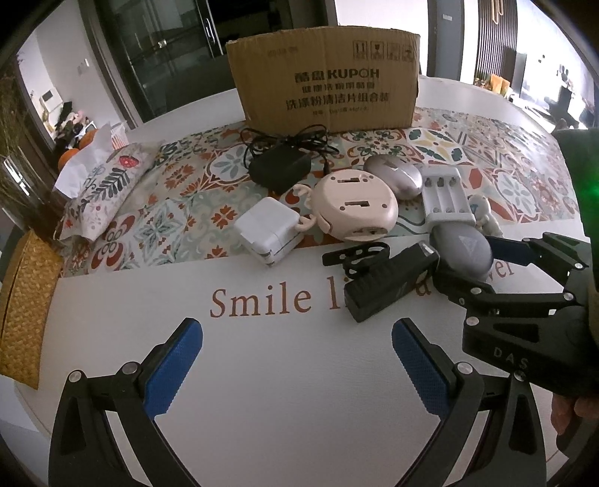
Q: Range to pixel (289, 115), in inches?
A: 9.6
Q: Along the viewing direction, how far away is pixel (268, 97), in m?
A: 0.219
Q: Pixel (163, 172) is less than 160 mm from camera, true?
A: Nope.
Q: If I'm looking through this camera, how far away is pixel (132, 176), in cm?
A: 28.4
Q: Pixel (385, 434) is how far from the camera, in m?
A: 0.107
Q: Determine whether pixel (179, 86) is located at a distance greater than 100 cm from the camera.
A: Nope.
